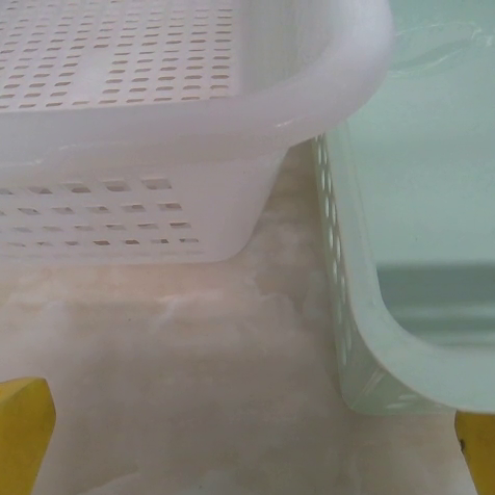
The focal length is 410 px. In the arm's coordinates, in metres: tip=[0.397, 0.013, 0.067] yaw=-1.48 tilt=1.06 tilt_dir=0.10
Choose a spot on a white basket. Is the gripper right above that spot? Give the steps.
White basket: pixel (102, 130)
Where the gripper would land: (257, 445)
Offset right in the image ≈ -0.027 m
Offset up in the image ≈ 0.034 m
Image right, in the arm's axes = (cos(yaw), sin(yaw)) = (cos(-1.48), sin(-1.48)) = (0.091, -0.996)
Image up, in the arm's axes = (-sin(yaw), cos(yaw)) = (0.996, 0.091)
Move = offset right × image right + offset up × image up = -0.027 × (0.091, -0.996) + 0.034 × (0.996, 0.091) = (0.031, 0.030) m
Target = tip + move = (0.397, 0.013) + (0.031, 0.030) = (0.428, 0.043) m
Distance to move = √(0.031² + 0.030²) = 0.043 m
Lined up (within 0.02 m)? 0.043 ≥ 0.02, so no
